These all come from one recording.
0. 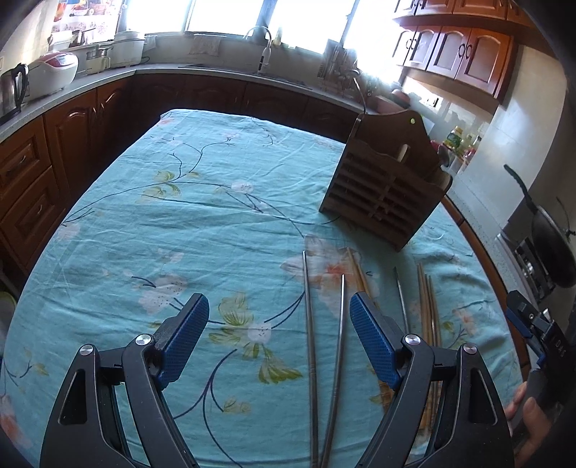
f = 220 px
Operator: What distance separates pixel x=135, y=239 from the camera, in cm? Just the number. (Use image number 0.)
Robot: 19.3
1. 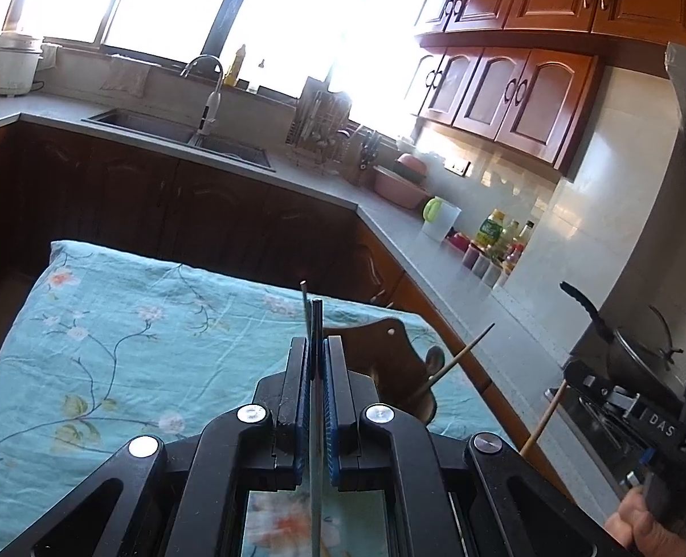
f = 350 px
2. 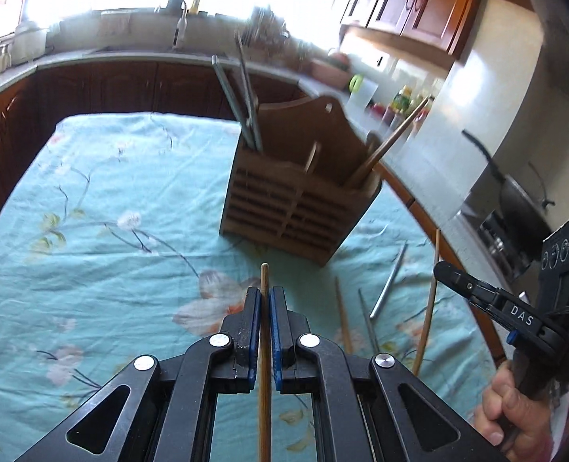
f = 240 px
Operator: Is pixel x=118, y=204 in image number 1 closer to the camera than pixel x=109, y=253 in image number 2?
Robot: no
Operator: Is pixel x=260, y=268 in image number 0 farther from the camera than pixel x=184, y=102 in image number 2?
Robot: no
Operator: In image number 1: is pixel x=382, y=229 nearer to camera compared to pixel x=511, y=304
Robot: no
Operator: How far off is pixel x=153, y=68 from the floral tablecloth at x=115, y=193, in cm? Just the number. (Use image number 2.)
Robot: 97.9
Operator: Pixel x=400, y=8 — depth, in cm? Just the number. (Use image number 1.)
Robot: 162.7
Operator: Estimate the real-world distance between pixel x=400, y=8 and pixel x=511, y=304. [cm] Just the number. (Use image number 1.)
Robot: 178.9
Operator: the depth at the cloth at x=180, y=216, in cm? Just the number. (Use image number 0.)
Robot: 23.0
